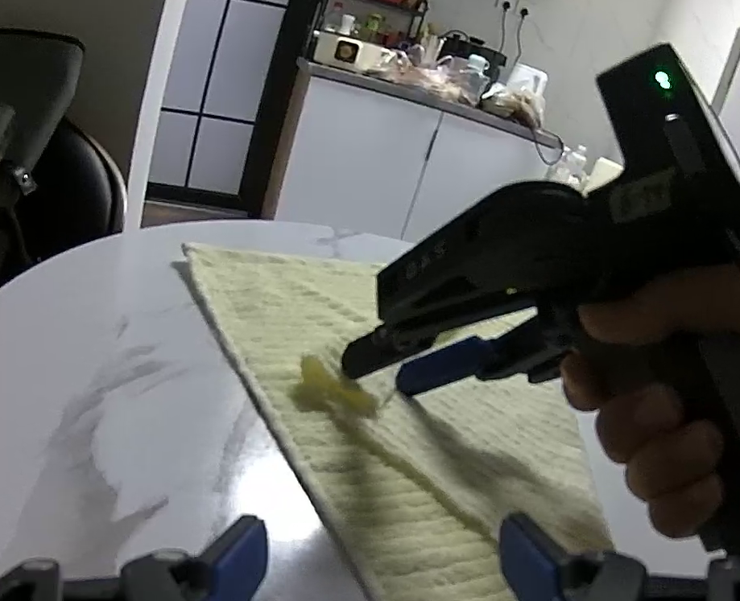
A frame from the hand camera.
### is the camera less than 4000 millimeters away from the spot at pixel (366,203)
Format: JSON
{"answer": true}

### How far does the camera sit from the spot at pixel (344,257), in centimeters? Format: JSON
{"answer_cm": 48.5}

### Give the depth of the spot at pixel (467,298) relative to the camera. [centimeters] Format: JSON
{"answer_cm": 21.4}

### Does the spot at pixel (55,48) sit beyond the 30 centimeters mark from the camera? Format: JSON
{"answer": true}

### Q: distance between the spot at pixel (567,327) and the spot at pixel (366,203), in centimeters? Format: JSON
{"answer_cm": 200.5}

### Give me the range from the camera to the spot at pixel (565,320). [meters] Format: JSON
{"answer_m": 0.208}

